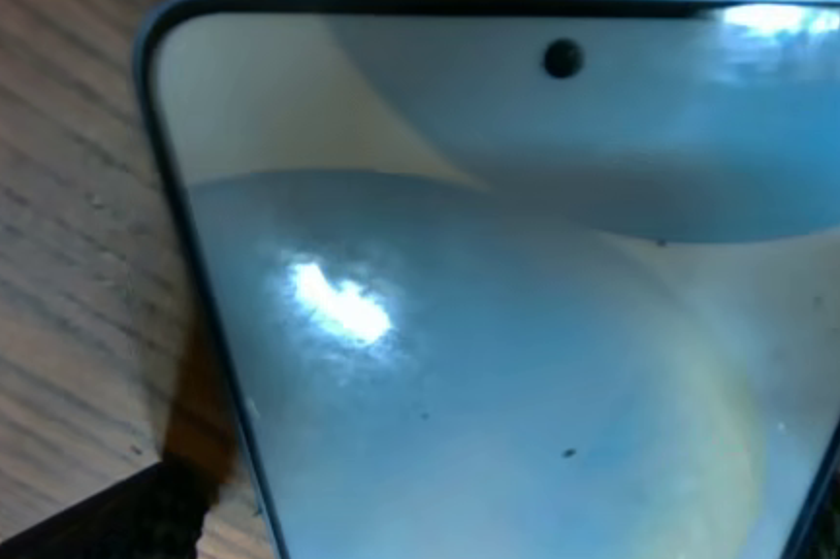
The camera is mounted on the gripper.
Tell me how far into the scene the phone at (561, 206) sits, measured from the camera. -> About 6.4 centimetres
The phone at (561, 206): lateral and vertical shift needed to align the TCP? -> Right by 0.7 centimetres, then up by 5.0 centimetres
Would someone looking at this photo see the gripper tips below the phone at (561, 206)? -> Yes
